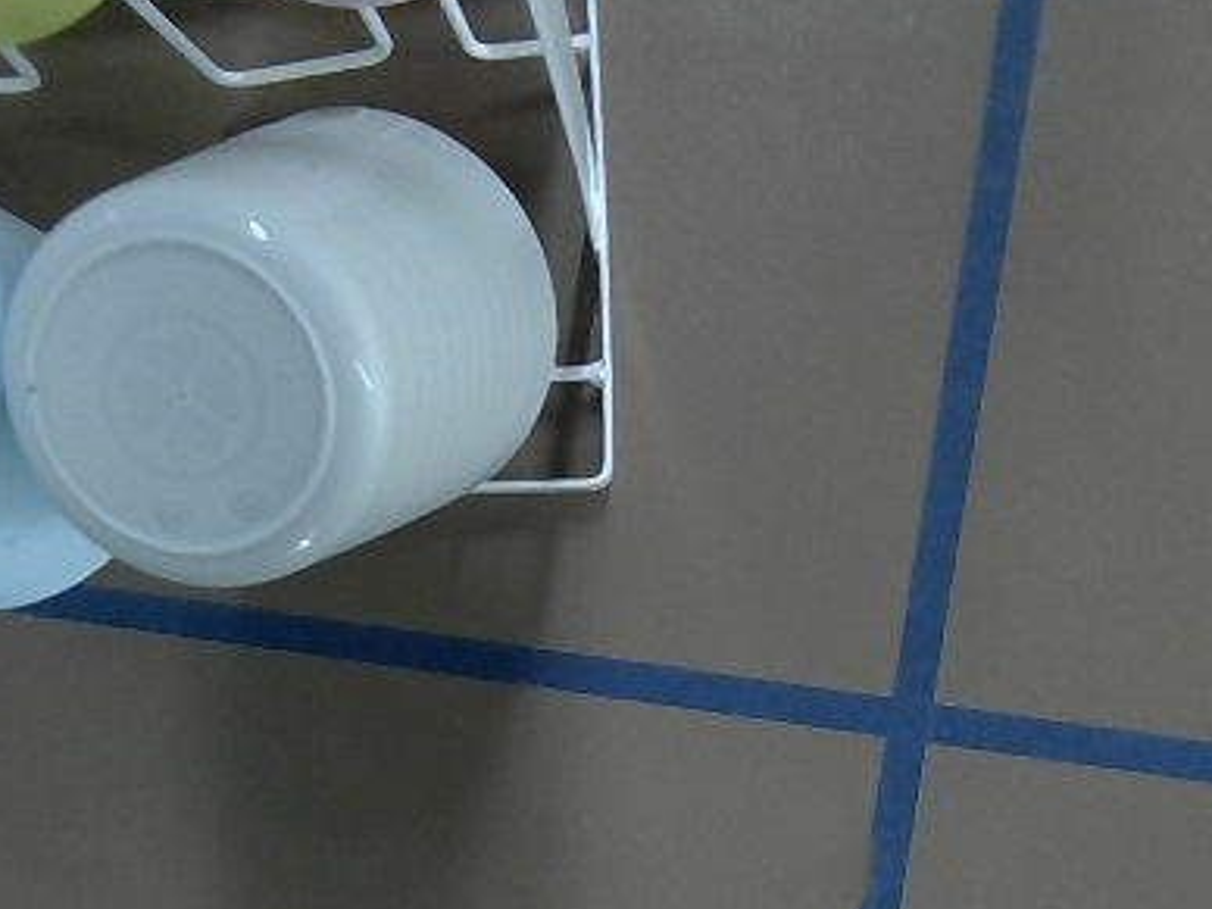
Operator: For a two-finger grasp, how wide is the cup at pixel (282, 345) (inches)? Roughly is fine.
Robot: The breadth of the cup at pixel (282, 345) is about 2 in.
Operator: Give me the depth of the cup at pixel (282, 345). Use inches. Roughly is fine.
Robot: The z-distance from the camera to the cup at pixel (282, 345) is 8 in.
